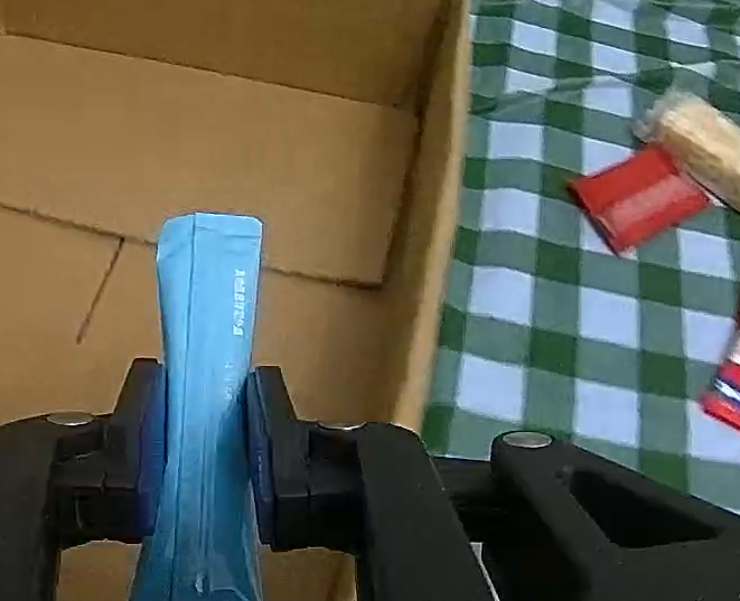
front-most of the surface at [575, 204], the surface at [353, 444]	The surface at [353, 444]
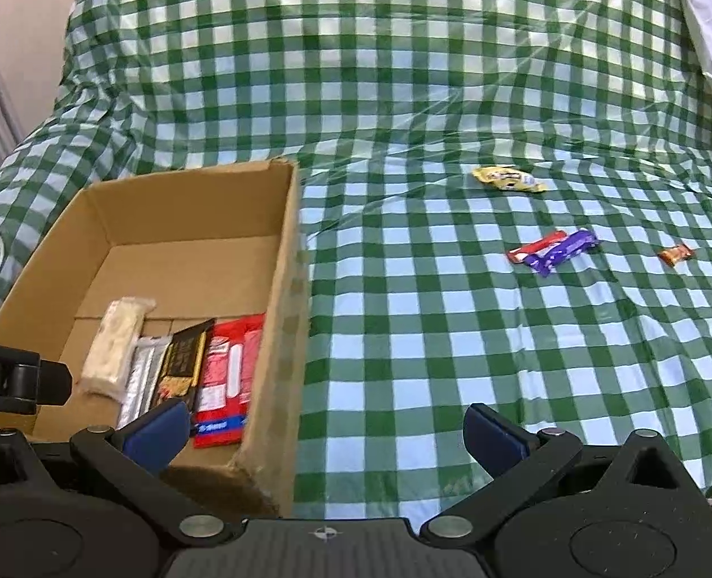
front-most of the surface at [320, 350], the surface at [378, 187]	The surface at [320, 350]
